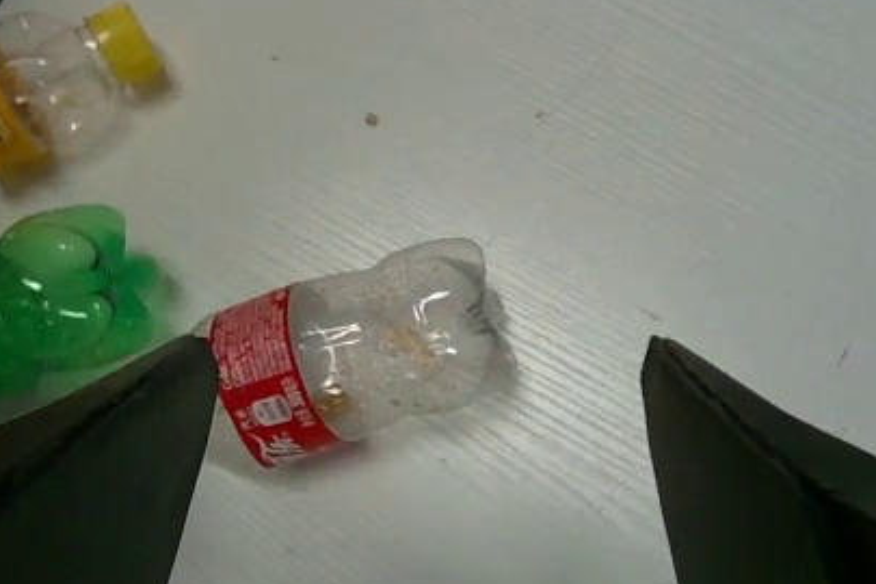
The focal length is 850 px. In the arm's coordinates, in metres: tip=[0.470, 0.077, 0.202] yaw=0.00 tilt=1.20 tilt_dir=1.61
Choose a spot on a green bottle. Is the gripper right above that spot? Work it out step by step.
Green bottle: pixel (22, 306)
Spot straight below the gripper: (486, 454)
Error right in the picture ≈ -0.167 m
Error up in the picture ≈ 0.048 m
Picture right, in the arm's axes = (cos(yaw), sin(yaw)) = (cos(0.00), sin(0.00)) = (1.000, 0.000)
Picture up, in the arm's axes = (-sin(yaw), cos(yaw)) = (0.000, 1.000)
Move = error right · picture right + error up · picture up = -0.167 · (1.000, 0.000) + 0.048 · (0.000, 1.000) = (-0.167, 0.048) m
New position = tip + move = (0.470, 0.077) + (-0.167, 0.048) = (0.303, 0.125) m
Length of the move = √((-0.167)² + 0.048²) = 0.174 m
Lined up (within 0.02 m)? 0.174 ≥ 0.02, so no
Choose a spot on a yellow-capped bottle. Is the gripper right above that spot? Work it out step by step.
Yellow-capped bottle: pixel (22, 94)
Spot straight below the gripper: (486, 454)
Error right in the picture ≈ -0.191 m
Error up in the picture ≈ 0.142 m
Picture right, in the arm's axes = (cos(yaw), sin(yaw)) = (cos(0.00), sin(0.00)) = (1.000, 0.000)
Picture up, in the arm's axes = (-sin(yaw), cos(yaw)) = (0.000, 1.000)
Move = error right · picture right + error up · picture up = -0.191 · (1.000, 0.000) + 0.142 · (0.000, 1.000) = (-0.191, 0.142) m
New position = tip + move = (0.470, 0.077) + (-0.191, 0.142) = (0.279, 0.219) m
Length of the move = √((-0.191)² + 0.142²) = 0.238 m
Lined up (within 0.02 m)? 0.238 ≥ 0.02, so no
